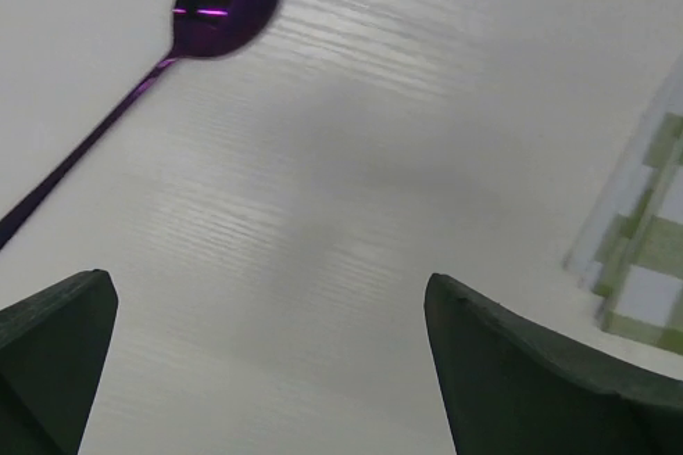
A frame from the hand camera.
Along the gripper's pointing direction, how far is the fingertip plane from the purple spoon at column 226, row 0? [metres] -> 0.129 metres.
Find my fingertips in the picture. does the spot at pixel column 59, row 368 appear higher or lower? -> Lower.
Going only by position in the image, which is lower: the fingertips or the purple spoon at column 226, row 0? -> The fingertips.
